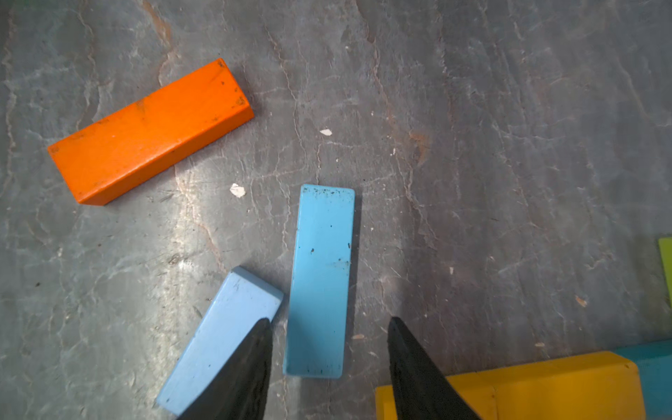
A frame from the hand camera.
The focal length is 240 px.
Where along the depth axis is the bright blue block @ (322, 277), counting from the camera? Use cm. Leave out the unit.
11.8

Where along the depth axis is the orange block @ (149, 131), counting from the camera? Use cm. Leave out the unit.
11.4

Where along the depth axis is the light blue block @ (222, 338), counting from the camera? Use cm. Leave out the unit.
10.9

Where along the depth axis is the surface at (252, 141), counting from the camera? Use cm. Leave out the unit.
13.4

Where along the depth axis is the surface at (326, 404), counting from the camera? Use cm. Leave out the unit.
12.5

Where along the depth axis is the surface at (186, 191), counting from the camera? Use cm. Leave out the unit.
12.7

